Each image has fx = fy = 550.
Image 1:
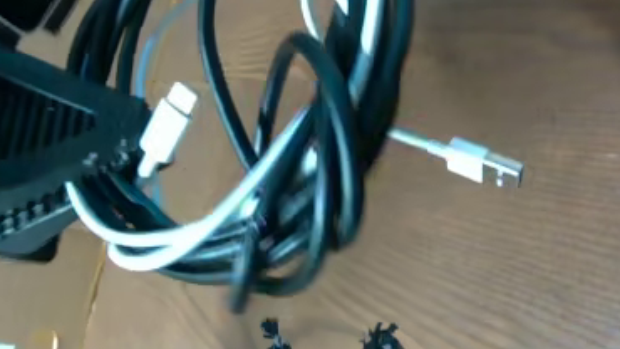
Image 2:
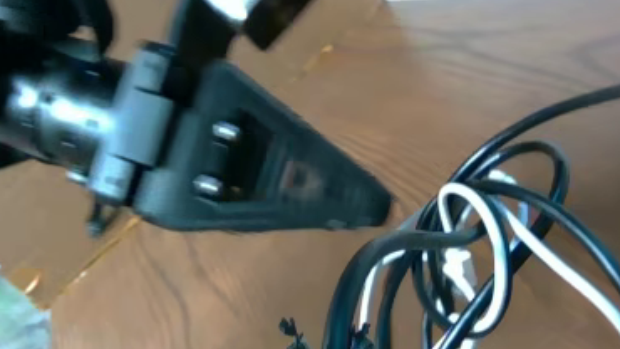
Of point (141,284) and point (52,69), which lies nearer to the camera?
point (52,69)

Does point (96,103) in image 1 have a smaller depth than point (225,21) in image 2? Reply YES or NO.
YES

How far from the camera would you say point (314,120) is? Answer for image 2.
79.7 cm

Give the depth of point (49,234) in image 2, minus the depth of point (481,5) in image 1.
55.4 cm

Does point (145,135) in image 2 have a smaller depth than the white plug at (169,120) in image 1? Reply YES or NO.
NO

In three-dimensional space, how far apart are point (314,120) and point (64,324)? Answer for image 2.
48.5 cm

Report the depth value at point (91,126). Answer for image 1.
16.2 cm

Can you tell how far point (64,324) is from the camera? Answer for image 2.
81.3 cm

